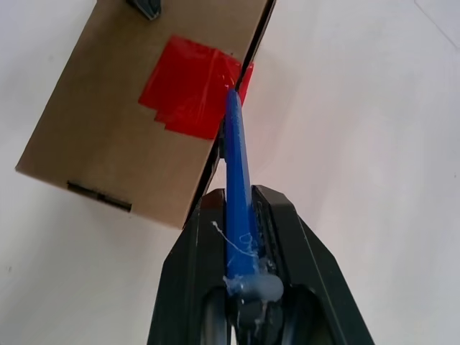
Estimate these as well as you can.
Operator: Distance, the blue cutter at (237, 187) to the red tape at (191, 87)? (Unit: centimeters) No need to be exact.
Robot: 7 cm
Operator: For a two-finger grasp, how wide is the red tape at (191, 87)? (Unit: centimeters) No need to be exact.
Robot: 4 cm
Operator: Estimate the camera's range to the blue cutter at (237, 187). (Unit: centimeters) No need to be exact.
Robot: 8 cm
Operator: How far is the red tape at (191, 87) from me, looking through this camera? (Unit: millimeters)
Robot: 135 mm
